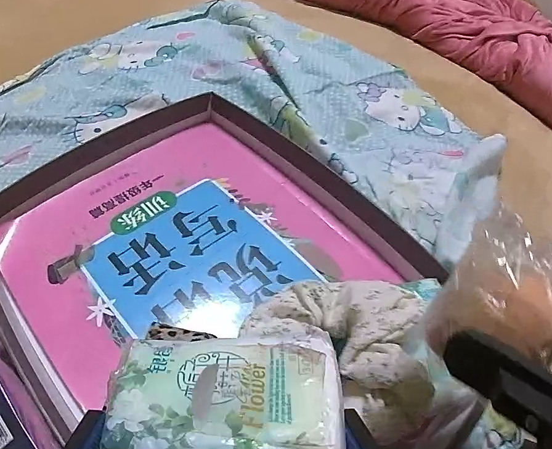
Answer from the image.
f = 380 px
(1) Seen from the camera, which is farther off, the surface at 281,106 or the surface at 281,221?
A: the surface at 281,106
B: the surface at 281,221
Solution: A
(2) Which object, the surface at 50,45 or the surface at 145,169, has more distance to the camera?
A: the surface at 50,45
B: the surface at 145,169
Solution: A
(3) What is the depth value of the surface at 63,284?
A: 33.3 cm
B: 20.3 cm
Solution: B
(4) How far is the surface at 145,206 from where the picture was taken?
A: 73.5 cm
B: 14.7 cm
C: 25.2 cm
D: 43.0 cm
Solution: C
(5) Quick check: how far is the surface at 145,206 from the surface at 50,45?
A: 20.7 cm
B: 73.2 cm
C: 38.9 cm
D: 137.8 cm
Solution: C
(6) what is distance of the surface at 106,145 to the camera
A: 18.5 cm
B: 26.3 cm
Solution: B
(7) What's the distance between the surface at 281,106 and the surface at 106,145?
A: 31.7 cm
B: 14.7 cm
Solution: B
